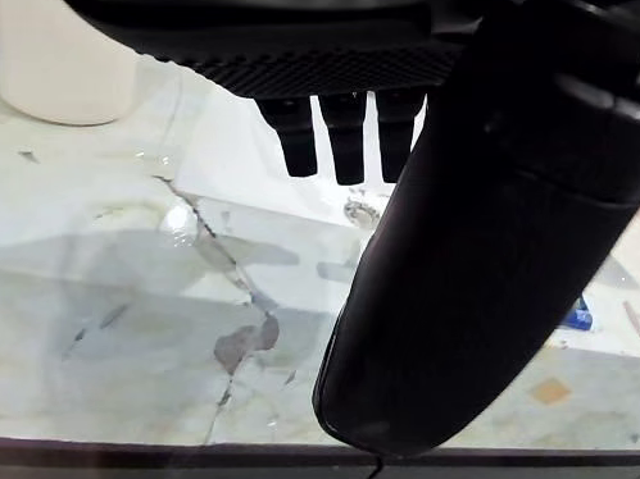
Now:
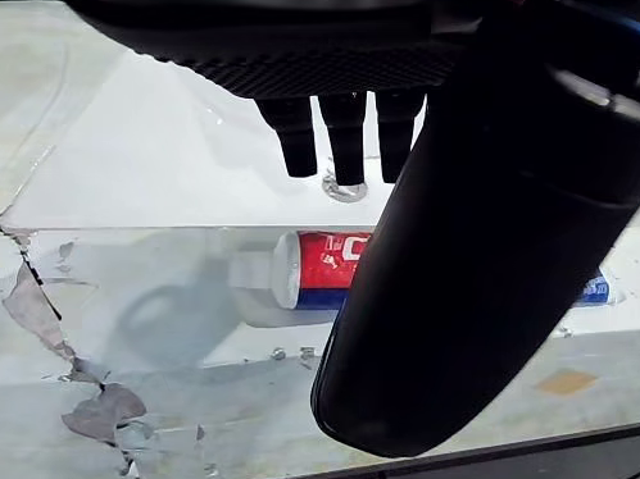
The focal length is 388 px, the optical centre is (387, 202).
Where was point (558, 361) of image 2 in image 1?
[548, 370]
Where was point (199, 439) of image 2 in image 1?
[285, 384]
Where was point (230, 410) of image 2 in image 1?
hidden
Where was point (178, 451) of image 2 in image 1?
[266, 392]
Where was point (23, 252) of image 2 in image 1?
[196, 211]
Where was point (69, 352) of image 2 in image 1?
[246, 287]
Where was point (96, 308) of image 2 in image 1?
[256, 261]
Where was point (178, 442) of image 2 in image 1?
[271, 383]
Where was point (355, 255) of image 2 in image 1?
hidden
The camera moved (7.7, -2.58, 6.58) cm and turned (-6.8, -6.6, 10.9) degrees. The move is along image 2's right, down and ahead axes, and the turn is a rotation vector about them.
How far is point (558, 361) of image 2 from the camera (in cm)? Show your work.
Same point in image 1: (548, 370)
Lens distortion: small
Corrected for the turn = (548, 370) rotated by (6.8, 6.6, -10.9) degrees = (621, 288)
Parallax in y = 288 − 361 = -73 px
Pixels from centre = 288 − 202 = 86 px
Depth = (focal length × move down − pixels from centre × move ahead) ÷ parallax = (388 × (-2.58) − 86 × 6.58) ÷ (-73) = (-1001.04 − 565.88) ÷ (-73) = -1566.92 ÷ (-73) = 21.5 cm
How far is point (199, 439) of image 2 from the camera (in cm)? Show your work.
Same point in image 1: (285, 384)
Lens distortion: small
Corrected for the turn = (285, 384) rotated by (6.8, 6.6, -10.9) degrees = (364, 339)
Parallax in x = 364 − 199 = 165 px
Pixels from centre = 364 − 387 = -23 px
Depth = (focal length × move right − pixels from centre × move ahead) ÷ parallax = (388 × 7.7 − (-23) × 6.58) ÷ 165 = (2987.6 − (-151.34)) ÷ 165 = 3138.94 ÷ 165 = 19.0 cm
